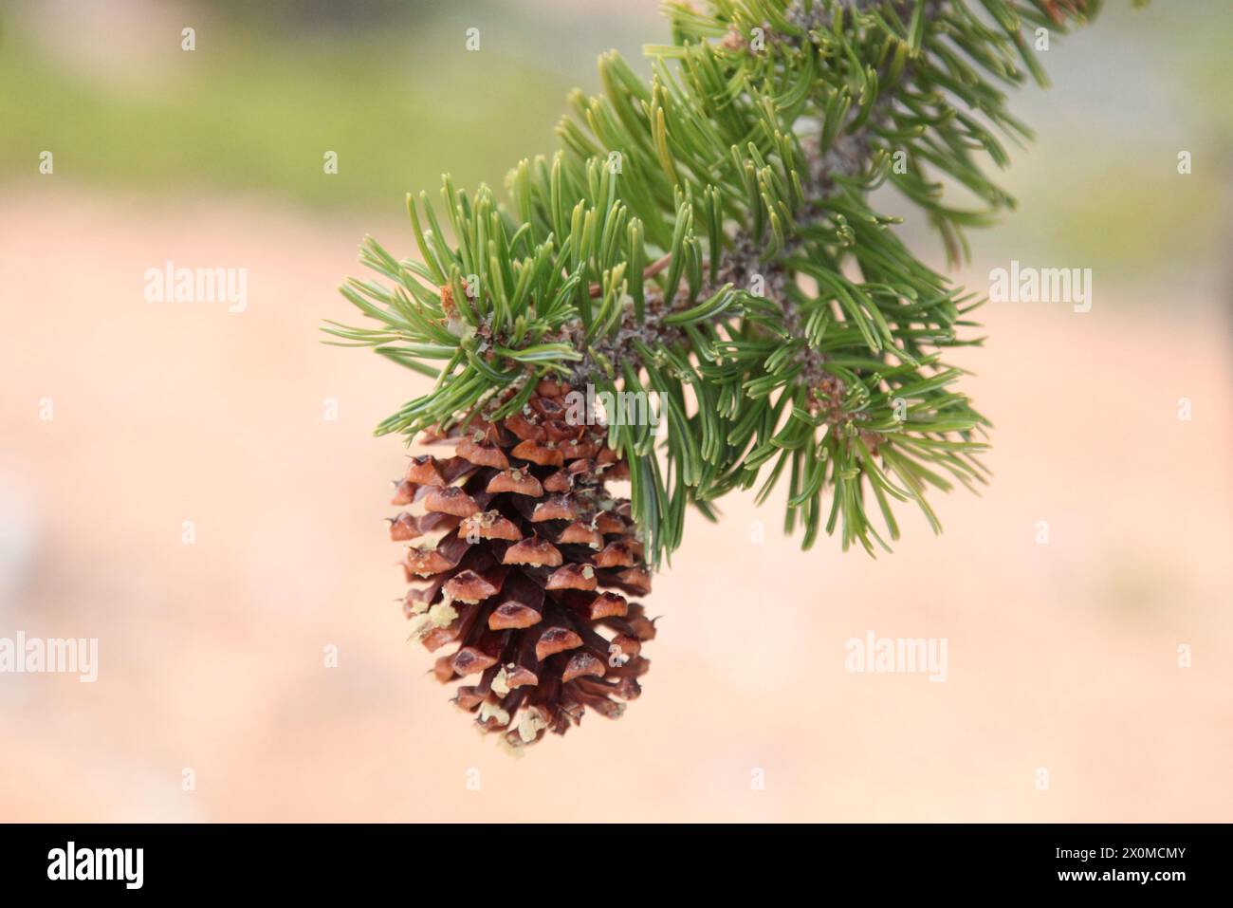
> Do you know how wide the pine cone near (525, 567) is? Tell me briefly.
Around 1.9 inches across.
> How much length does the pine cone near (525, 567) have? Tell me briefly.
Somewhere around 2.8 inches.
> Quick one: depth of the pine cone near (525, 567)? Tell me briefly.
The camera is 11.8 inches from the pine cone near (525, 567).
